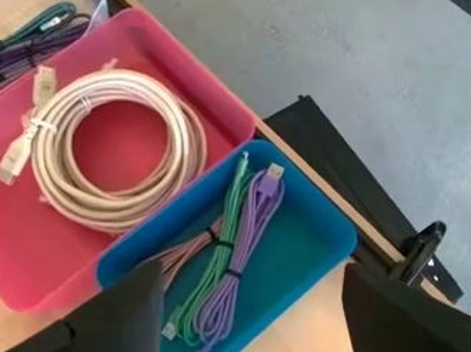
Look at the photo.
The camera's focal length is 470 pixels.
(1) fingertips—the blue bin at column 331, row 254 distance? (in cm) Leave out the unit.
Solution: 30.5
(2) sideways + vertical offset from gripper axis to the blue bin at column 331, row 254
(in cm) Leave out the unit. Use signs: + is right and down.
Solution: (8.9, 12.5)
